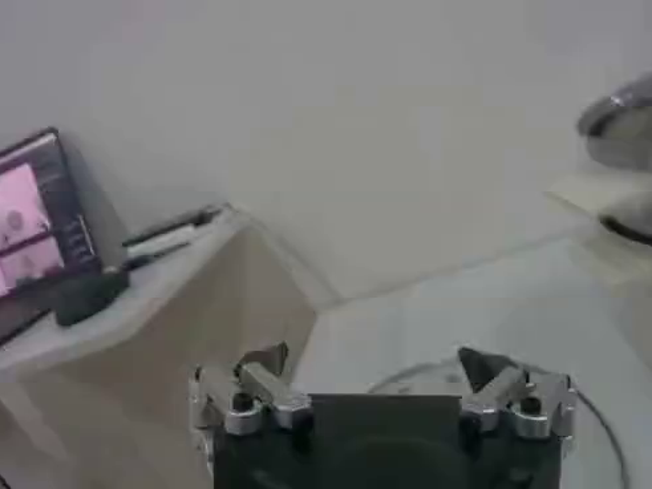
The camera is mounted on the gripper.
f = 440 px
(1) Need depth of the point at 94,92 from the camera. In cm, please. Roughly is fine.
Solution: 72
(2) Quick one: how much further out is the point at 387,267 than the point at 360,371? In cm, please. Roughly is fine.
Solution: 16
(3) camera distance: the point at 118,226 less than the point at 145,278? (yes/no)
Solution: No
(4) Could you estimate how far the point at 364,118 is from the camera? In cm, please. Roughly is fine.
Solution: 65
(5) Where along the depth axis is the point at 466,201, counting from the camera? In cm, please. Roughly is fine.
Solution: 66
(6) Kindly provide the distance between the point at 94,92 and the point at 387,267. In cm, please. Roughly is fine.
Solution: 55
